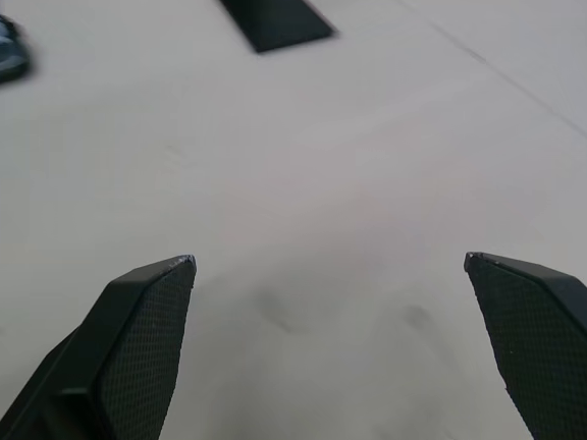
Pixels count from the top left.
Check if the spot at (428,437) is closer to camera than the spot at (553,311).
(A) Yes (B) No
(B) No

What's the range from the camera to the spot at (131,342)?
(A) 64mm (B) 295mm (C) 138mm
(A) 64mm

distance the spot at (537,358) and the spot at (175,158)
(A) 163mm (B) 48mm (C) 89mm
(A) 163mm

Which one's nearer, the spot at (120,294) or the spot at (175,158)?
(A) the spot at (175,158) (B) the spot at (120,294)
(B) the spot at (120,294)

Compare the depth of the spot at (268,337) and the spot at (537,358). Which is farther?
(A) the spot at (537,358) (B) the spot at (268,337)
(B) the spot at (268,337)

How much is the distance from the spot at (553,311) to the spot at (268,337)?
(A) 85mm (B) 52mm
(A) 85mm

